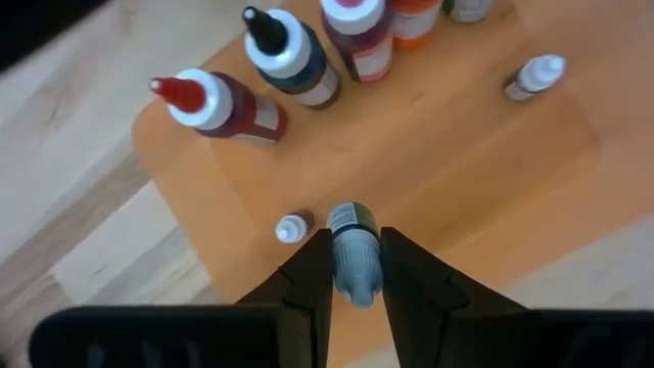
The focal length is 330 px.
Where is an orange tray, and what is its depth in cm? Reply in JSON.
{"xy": [450, 194], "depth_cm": 23.2}
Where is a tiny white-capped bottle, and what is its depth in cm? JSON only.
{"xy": [532, 79], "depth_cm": 18.4}
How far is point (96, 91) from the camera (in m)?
0.278
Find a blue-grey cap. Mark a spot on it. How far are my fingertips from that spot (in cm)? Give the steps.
Where the fingertips would meet: at (359, 244), depth: about 11.0 cm
Blue-grey cap: at (354, 256), depth: about 9.9 cm
Ahead = object depth - fingertip depth = 9.9 - 11.0 = -1.1 cm
Right of the fingertips: about -0.3 cm
Down from the fingertips: about 0.1 cm
Distance = sqrt(ahead^2 + right^2 + down^2) = sqrt((-1.1)^2 + (-0.3)^2 + 0.1^2) = 1.1 cm
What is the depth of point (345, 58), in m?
0.180
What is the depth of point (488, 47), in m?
0.219
